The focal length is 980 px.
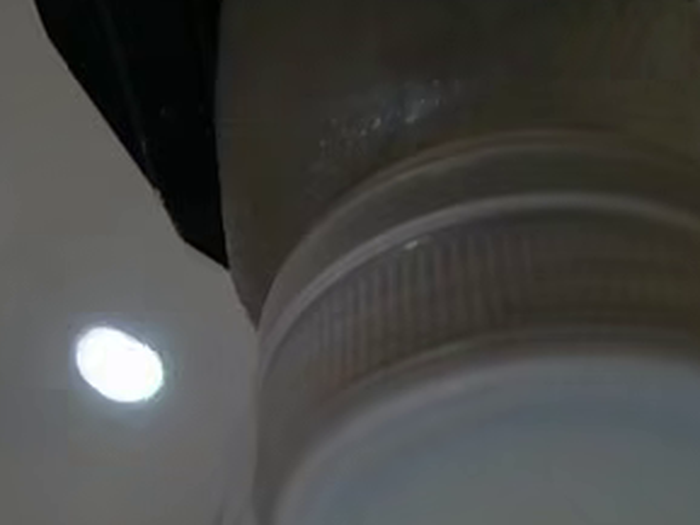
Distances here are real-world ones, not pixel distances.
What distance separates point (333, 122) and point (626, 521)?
33mm

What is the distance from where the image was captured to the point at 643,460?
6.1 centimetres

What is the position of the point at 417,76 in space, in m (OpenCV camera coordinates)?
(0.004, -0.012, 0.064)

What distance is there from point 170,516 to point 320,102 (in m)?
0.792

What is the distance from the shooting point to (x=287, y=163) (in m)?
0.069

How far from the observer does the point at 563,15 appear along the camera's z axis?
0.064m

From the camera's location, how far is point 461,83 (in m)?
0.063

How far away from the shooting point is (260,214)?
0.070m

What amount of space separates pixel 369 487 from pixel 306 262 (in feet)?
0.049

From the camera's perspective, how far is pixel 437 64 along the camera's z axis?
0.064 metres

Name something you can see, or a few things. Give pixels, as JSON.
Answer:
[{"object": "white-capped jar", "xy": [536, 325]}]

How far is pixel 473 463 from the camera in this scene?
0.196 ft

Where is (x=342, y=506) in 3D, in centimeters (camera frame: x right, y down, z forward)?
(0.0, 1.6, 6.2)

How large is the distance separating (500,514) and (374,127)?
0.027 meters

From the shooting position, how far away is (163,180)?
3.12 inches
